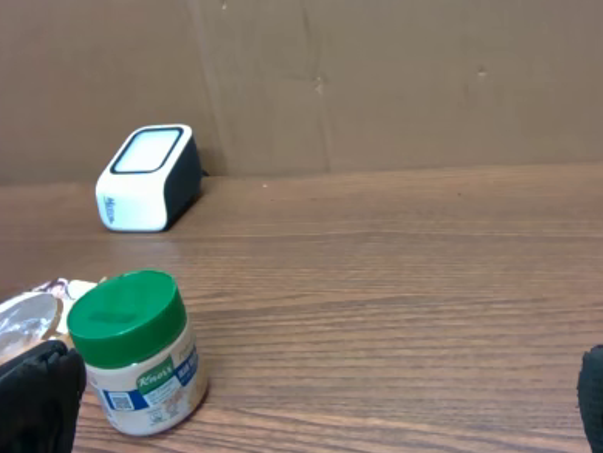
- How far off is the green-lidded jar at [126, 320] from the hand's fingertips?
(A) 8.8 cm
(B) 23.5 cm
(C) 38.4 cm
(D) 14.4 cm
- (B) 23.5 cm
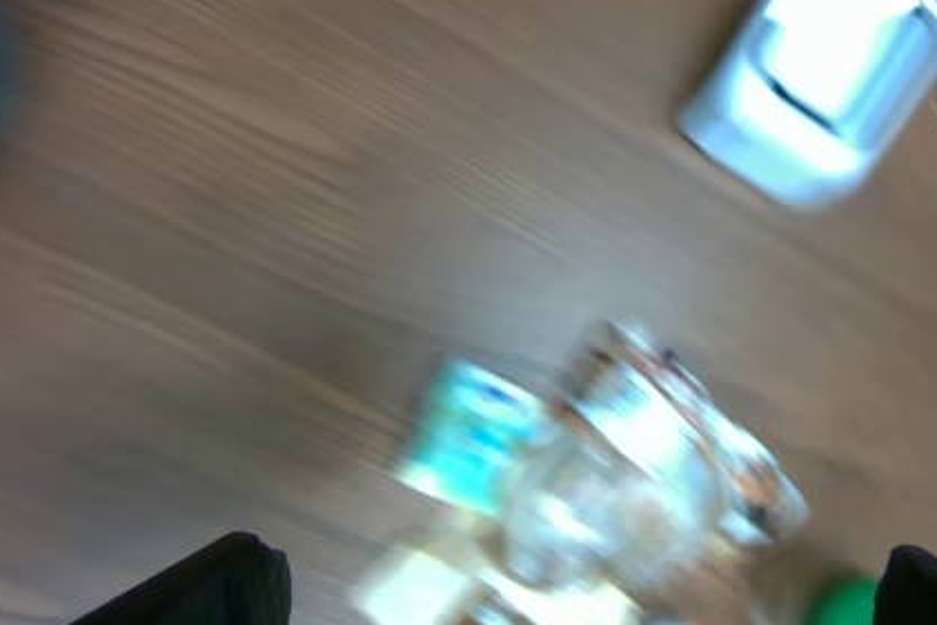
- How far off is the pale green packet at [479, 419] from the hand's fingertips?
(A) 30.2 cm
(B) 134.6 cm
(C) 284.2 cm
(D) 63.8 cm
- (A) 30.2 cm
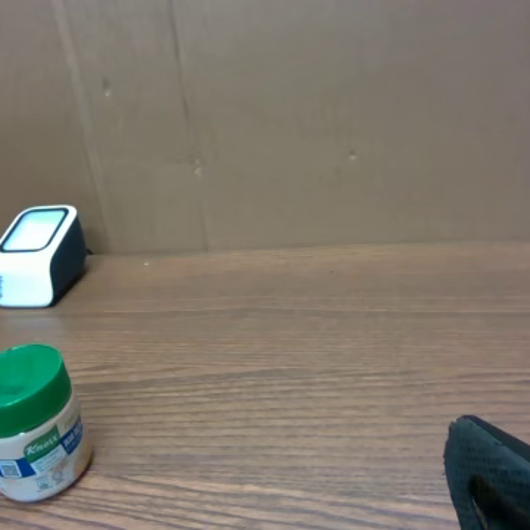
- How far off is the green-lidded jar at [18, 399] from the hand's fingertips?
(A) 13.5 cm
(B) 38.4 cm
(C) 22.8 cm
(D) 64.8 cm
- (C) 22.8 cm
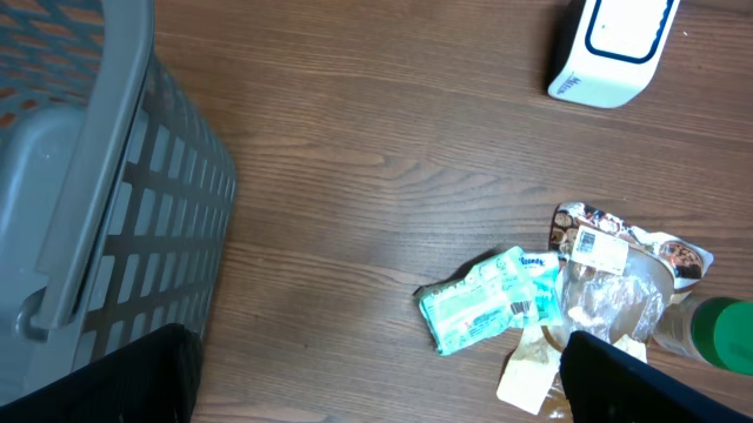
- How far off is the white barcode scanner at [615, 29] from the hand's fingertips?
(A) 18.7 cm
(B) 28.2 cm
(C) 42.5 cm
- (C) 42.5 cm
